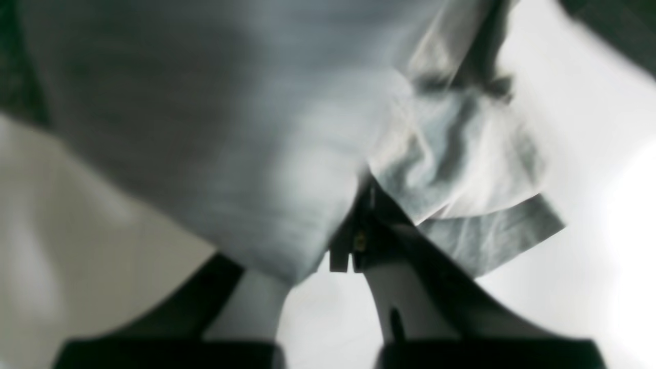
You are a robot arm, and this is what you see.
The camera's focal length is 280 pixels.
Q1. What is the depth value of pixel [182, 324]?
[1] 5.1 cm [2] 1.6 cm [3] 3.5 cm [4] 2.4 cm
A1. 1

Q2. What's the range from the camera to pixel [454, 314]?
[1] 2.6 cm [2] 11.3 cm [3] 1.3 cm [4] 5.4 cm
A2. 4

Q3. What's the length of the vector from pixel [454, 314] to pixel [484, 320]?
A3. 0.5 cm

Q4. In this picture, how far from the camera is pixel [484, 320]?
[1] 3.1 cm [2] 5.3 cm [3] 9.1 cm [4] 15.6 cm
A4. 2

